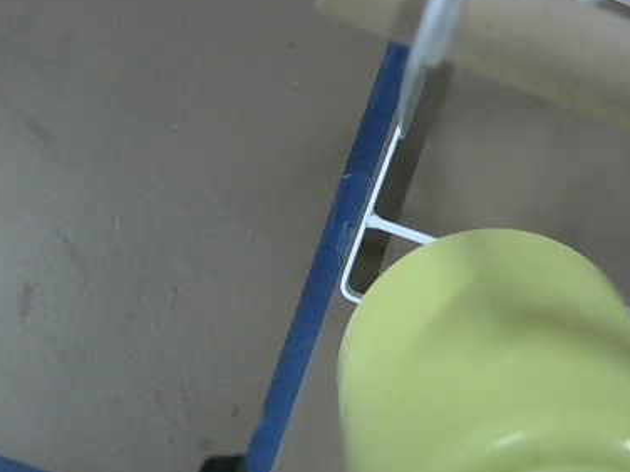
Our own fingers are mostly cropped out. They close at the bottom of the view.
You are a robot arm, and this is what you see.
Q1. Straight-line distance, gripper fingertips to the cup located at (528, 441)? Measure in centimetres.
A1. about 5.6 centimetres

